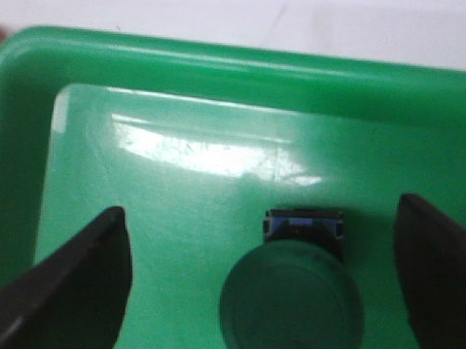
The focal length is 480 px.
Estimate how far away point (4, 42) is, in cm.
20.3
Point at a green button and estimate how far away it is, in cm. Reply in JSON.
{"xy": [291, 297], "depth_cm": 12.6}
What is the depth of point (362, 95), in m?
0.183
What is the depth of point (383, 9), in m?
0.203
